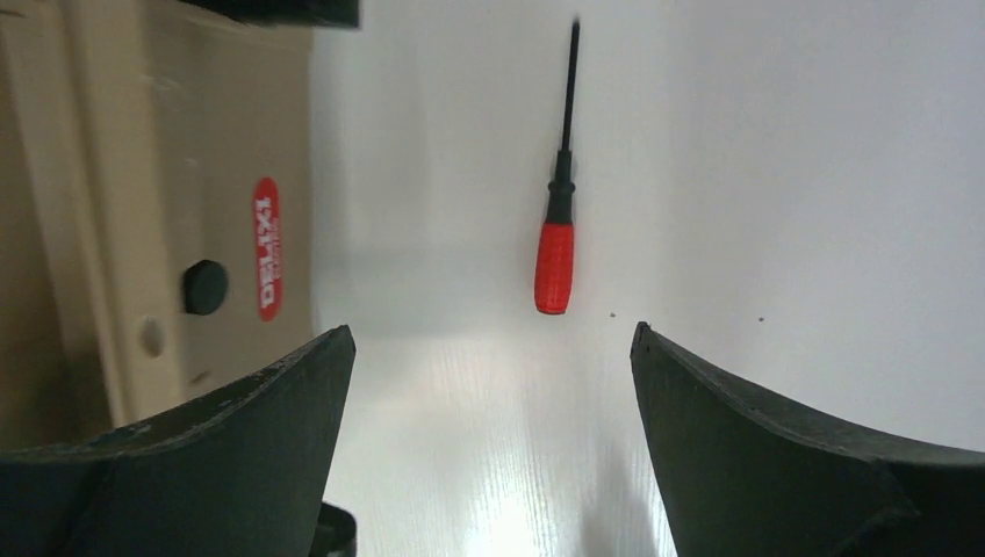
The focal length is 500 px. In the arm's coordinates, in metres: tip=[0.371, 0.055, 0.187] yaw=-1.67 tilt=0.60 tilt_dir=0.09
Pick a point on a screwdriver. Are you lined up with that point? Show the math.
Screwdriver: pixel (555, 252)
Going straight down, the gripper lands at: (529, 224)
Offset right in the picture ≈ 0.016 m
Offset up in the picture ≈ -0.012 m
Picture right, in the arm's axes = (cos(yaw), sin(yaw)) = (cos(-1.67), sin(-1.67)) = (-0.099, -0.995)
Picture up, in the arm's axes = (-sin(yaw), cos(yaw)) = (0.995, -0.099)
Move = offset right × picture right + offset up × picture up = 0.016 × (-0.099, -0.995) + (-0.012) × (0.995, -0.099) = (-0.014, -0.015) m
New position = tip + move = (0.371, 0.055) + (-0.014, -0.015) = (0.357, 0.040) m
Distance to move = √((-0.014)² + (-0.015)²) = 0.021 m
Lined up (within 0.02 m)? 0.021 ≥ 0.02, so no
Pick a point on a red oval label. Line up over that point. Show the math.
Red oval label: pixel (265, 194)
Going straight down, the gripper lands at: (529, 224)
Offset right in the picture ≈ -0.131 m
Offset up in the picture ≈ 0.026 m
Picture right, in the arm's axes = (cos(yaw), sin(yaw)) = (cos(-1.67), sin(-1.67)) = (-0.099, -0.995)
Picture up, in the arm's axes = (-sin(yaw), cos(yaw)) = (0.995, -0.099)
Move = offset right × picture right + offset up × picture up = -0.131 × (-0.099, -0.995) + 0.026 × (0.995, -0.099) = (0.039, 0.128) m
New position = tip + move = (0.371, 0.055) + (0.039, 0.128) = (0.410, 0.183) m
Distance to move = √(0.039² + 0.128²) = 0.134 m
Lined up before the move (within 0.02 m)? 0.134 ≥ 0.02, so no
